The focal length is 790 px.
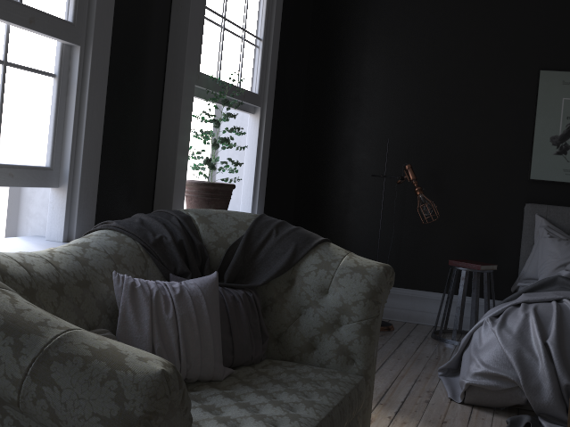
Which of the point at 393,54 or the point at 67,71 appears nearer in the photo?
the point at 67,71

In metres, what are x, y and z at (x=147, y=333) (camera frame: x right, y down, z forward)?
(-0.55, 0.48, 3.20)

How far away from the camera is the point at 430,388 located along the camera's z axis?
212 inches

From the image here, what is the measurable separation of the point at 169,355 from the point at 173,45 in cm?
251

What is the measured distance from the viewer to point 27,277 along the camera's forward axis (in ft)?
9.41

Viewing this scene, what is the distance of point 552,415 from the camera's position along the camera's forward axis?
15.2ft

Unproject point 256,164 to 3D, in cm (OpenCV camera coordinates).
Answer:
(-24, -41, 667)

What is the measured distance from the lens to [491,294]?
7679mm

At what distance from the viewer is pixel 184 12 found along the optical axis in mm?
5079

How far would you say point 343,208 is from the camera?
26.6ft

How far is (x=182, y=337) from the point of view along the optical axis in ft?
10.7

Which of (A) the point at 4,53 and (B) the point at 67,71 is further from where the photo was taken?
(B) the point at 67,71

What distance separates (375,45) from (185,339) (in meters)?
5.35

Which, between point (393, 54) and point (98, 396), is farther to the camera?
point (393, 54)

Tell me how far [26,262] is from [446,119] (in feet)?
18.2

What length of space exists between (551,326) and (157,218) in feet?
8.59

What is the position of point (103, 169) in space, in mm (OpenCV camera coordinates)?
(-1031, -250, 4529)

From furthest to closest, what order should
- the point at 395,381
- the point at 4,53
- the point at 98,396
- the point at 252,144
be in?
the point at 252,144, the point at 395,381, the point at 4,53, the point at 98,396

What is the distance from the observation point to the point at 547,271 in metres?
6.78

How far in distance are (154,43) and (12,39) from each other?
1.44 m

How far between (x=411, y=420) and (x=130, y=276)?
212 centimetres

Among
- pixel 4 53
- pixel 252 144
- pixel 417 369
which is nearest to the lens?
pixel 4 53

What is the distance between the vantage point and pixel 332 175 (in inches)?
320
